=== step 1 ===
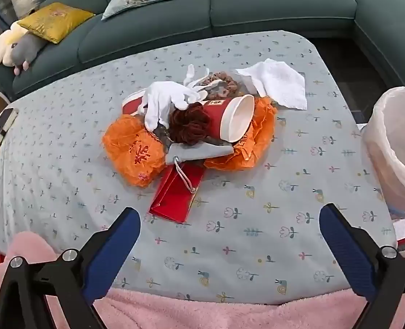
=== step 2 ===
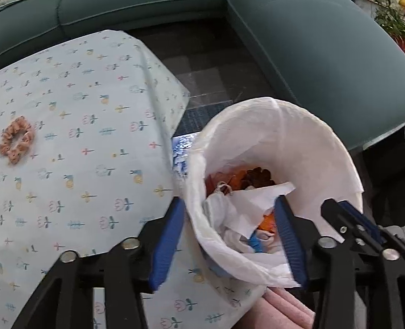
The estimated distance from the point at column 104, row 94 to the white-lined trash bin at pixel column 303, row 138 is 336 millimeters.
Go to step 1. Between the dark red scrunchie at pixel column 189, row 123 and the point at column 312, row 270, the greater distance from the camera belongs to the dark red scrunchie at pixel column 189, row 123.
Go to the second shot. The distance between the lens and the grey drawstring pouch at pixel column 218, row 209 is 377 millimeters.
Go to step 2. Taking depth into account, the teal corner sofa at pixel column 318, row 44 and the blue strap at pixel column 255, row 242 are 533 millimeters apart.
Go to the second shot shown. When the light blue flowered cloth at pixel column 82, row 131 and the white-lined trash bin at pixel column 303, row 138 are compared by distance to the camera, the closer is the light blue flowered cloth.
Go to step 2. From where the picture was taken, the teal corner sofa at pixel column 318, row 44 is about 491 millimeters away.
